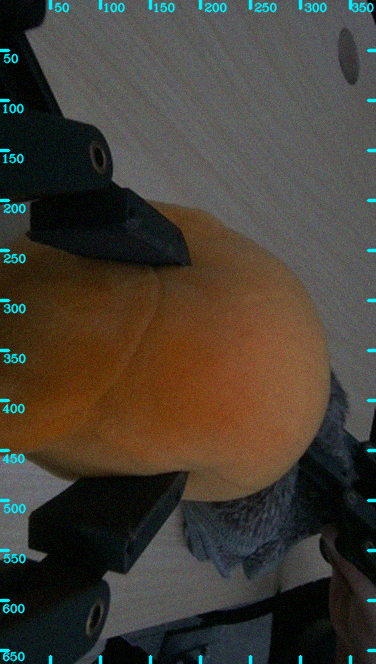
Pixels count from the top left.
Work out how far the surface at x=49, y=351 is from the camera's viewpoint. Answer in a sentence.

The depth is 0.072 m.

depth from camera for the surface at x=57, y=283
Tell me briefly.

Looks like 0.078 m.

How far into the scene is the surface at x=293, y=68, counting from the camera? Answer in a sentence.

I'd say 0.282 m.

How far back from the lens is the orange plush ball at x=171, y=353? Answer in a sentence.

I'd estimate 0.076 m.

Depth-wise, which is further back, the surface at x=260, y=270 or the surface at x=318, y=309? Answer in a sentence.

The surface at x=318, y=309 is deeper.

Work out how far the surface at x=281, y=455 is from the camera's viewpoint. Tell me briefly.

Around 0.088 m.

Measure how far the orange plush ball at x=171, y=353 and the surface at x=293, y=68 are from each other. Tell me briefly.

Around 0.319 m, point to point.

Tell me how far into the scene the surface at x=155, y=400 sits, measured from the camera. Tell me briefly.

Close to 0.075 m.

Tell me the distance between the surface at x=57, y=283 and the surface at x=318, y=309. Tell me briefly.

0.294 m

